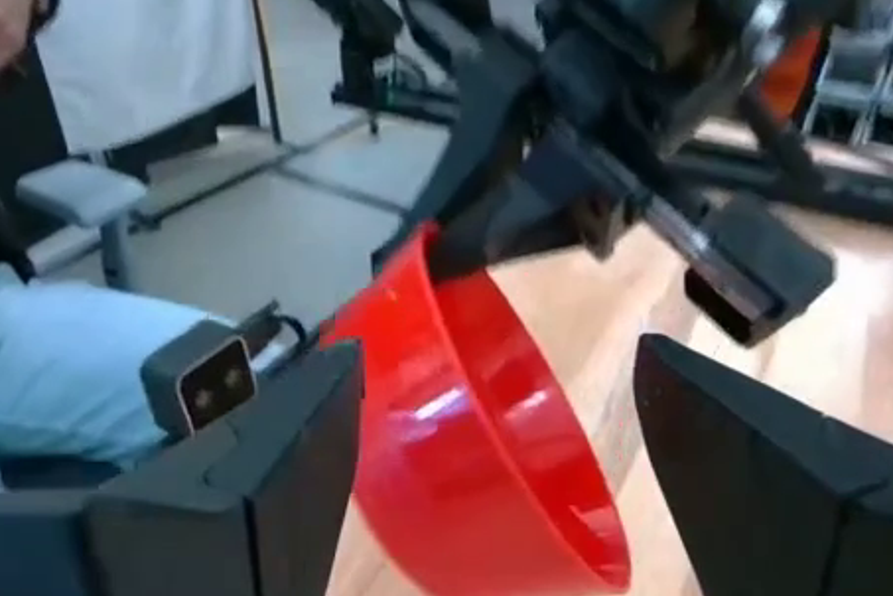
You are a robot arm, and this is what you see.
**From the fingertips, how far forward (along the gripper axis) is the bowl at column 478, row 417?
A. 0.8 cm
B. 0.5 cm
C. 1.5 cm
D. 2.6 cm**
D.

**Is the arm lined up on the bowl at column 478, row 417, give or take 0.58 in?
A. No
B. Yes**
A.

